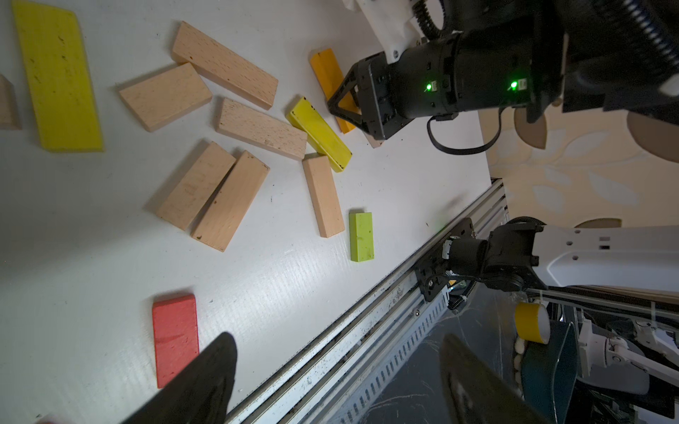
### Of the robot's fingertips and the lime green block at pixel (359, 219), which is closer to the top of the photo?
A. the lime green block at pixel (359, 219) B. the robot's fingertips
A

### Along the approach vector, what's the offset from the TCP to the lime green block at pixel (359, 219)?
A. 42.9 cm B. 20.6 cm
B

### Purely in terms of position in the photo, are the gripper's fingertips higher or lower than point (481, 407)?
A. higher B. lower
A

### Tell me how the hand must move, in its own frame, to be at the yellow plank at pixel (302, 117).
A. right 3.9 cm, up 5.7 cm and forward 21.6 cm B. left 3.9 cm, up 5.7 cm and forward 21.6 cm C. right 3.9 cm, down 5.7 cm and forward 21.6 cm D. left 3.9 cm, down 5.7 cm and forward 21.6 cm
B

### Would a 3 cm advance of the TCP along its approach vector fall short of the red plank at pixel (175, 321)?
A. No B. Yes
B

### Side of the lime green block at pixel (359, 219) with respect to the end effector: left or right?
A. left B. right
B

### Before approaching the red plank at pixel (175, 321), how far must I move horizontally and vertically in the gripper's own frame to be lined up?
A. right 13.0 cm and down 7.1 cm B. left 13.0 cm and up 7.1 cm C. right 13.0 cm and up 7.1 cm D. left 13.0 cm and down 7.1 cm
D

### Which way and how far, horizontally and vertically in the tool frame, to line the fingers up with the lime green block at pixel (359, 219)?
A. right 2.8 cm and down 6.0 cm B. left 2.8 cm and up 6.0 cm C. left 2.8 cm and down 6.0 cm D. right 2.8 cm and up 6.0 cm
A

